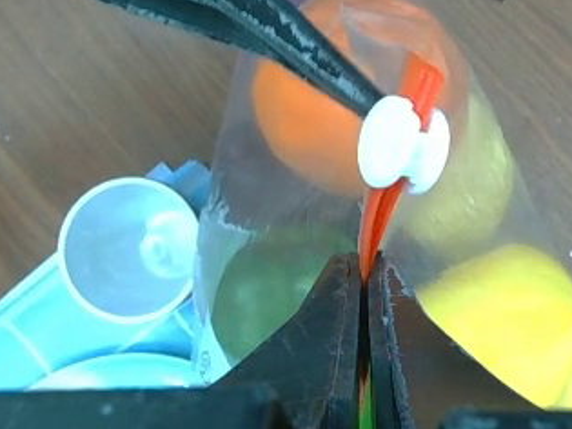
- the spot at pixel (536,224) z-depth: 16 inches
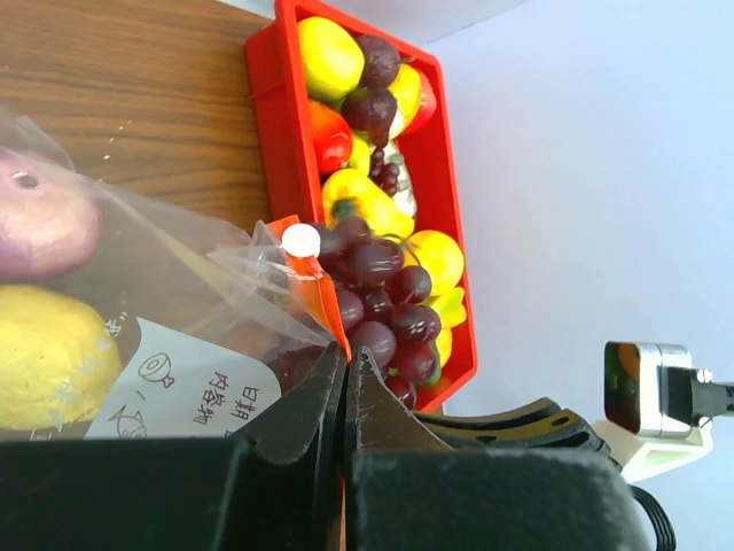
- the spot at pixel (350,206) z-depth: 15 inches
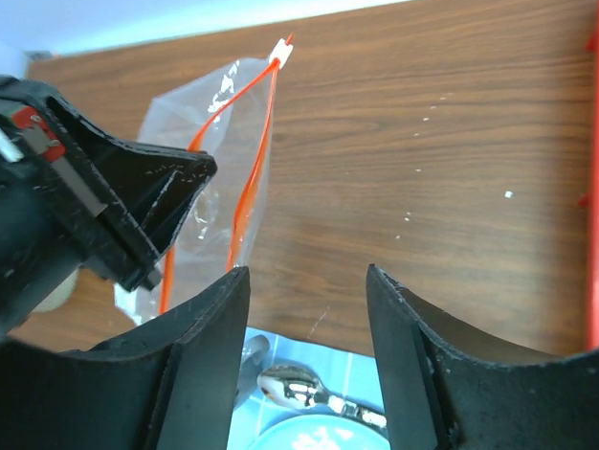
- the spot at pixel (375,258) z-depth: 15 inches
